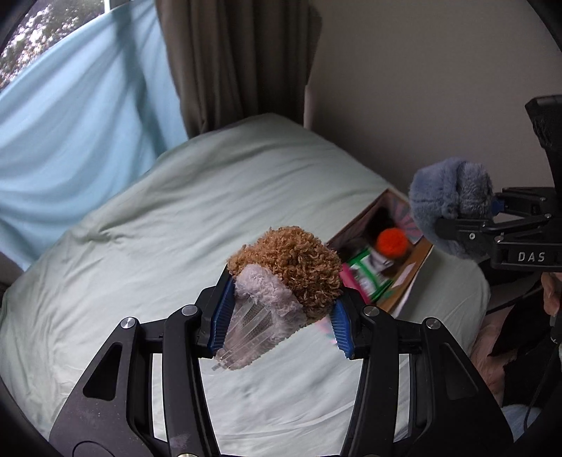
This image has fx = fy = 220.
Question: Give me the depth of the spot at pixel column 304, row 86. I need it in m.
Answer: 0.757 metres

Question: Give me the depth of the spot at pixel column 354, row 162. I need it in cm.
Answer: 66.9 centimetres

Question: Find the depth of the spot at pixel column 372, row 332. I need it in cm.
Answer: 6.7 centimetres

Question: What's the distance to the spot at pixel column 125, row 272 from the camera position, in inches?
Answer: 16.4 inches

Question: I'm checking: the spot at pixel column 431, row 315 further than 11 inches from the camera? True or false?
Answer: true

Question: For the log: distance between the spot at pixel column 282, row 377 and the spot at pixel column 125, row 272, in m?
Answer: 0.428 metres

